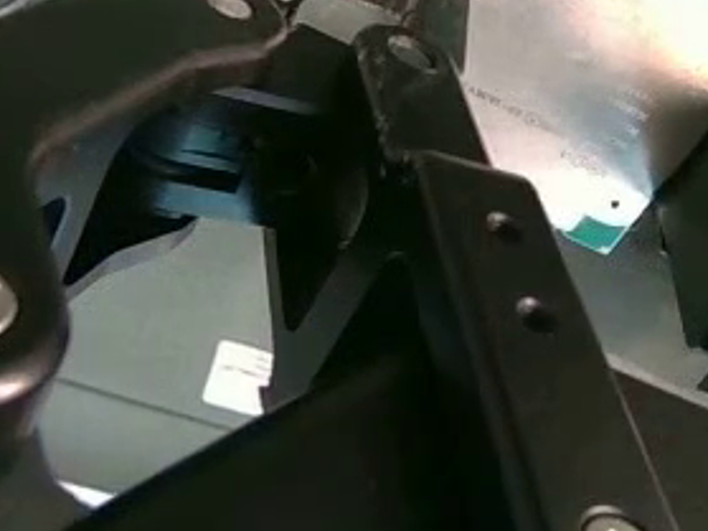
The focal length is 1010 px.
(1) How much distance separates the camera from the point at (508,219)? Answer in a sentence.
Solution: The camera is separated from the point at (508,219) by 9.0 cm.
(2) Judging from the image, how far is the point at (356,105) from the point at (148,379)? Answer in a sentence.
Solution: The point at (148,379) lies at a distance from the point at (356,105) of about 11.2 cm.
(3) Work out which of the point at (112,130) and the point at (148,379) is closer to the camera. Answer in a sentence.
Solution: Between the point at (112,130) and the point at (148,379), the one closer to the camera is the point at (112,130).
